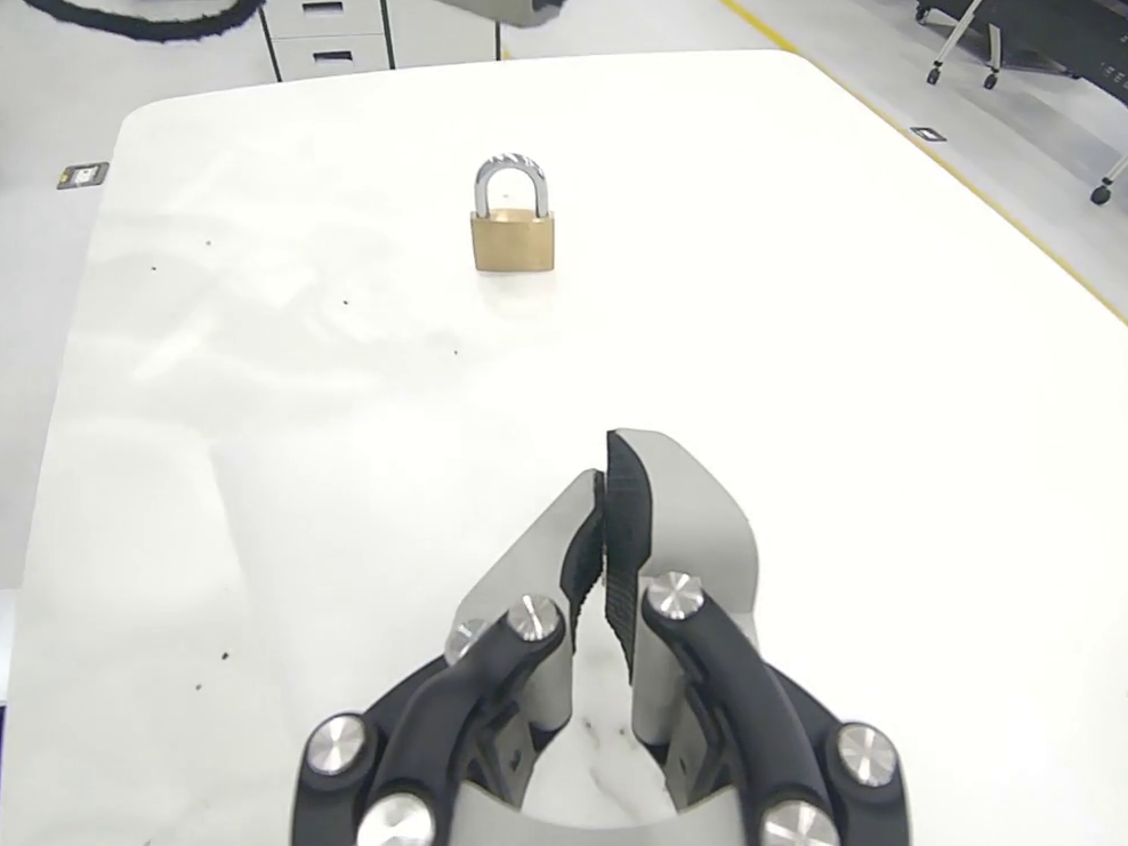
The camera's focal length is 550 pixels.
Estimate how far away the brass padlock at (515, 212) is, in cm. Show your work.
True size ≈ 4.2 cm
Opposite edges: (474, 212), (550, 212)
Size in the image = 550 − 474 = 76 px
Depth = focal length × true size / size in the image = 550 × 4.2 / 76 = 30.4 cm
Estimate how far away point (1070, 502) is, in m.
0.241
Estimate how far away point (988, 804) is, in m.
0.168
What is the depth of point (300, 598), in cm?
19.9
